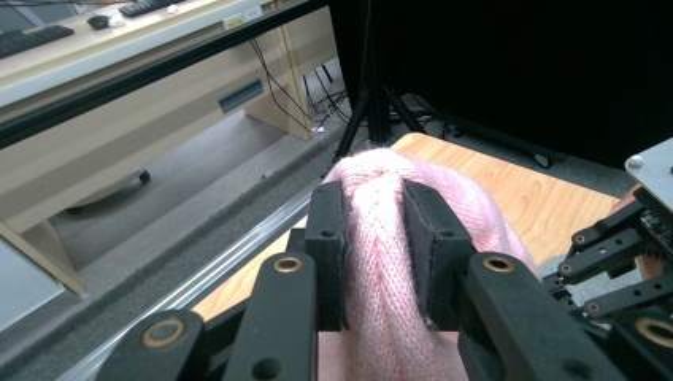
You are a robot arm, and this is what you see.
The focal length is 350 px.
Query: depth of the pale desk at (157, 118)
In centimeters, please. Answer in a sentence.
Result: The pale desk at (157, 118) is at a depth of 122.1 cm.
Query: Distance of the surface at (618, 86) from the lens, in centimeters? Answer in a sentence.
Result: The surface at (618, 86) lies at roughly 105.1 cm from the camera.
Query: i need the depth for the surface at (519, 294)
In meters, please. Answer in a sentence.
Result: The depth of the surface at (519, 294) is 0.061 m.
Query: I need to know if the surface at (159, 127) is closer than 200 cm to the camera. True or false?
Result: True
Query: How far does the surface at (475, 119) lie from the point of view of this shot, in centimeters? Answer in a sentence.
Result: The camera is separated from the surface at (475, 119) by 150.4 cm.
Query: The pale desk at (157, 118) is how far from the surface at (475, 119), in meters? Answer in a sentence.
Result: In the real scene, the surface at (475, 119) and the pale desk at (157, 118) are separated by 1.276 m, point to point.
